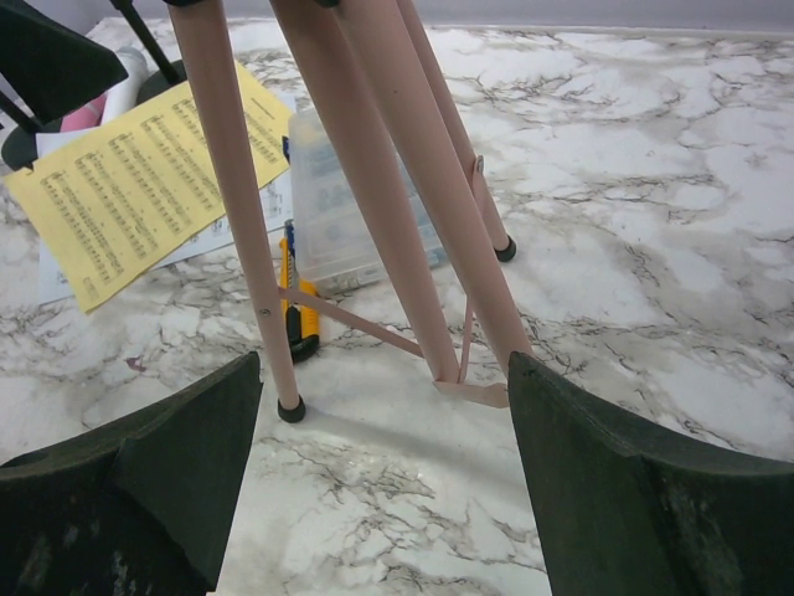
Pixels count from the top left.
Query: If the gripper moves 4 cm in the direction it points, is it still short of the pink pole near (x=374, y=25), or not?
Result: No.
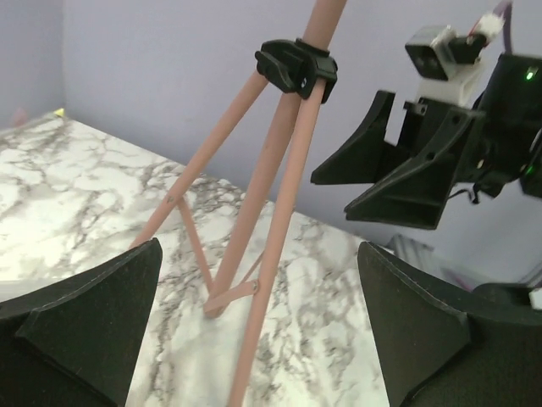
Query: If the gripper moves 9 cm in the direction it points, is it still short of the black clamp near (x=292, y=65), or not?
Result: Yes.
